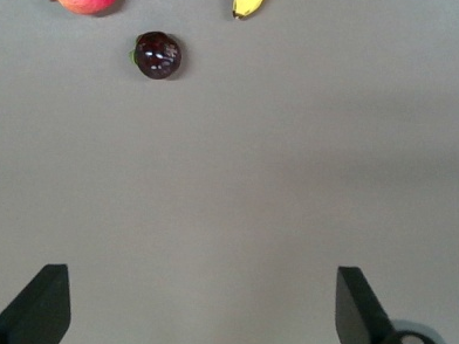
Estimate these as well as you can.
Question: To grab the plain dark red fruit, do I steer left or right? Tell me briefly.
Answer: The answer is left.

Question: Need depth of the plain dark red fruit from the camera. Tell me briefly.
Answer: Depth: 0.565 m.

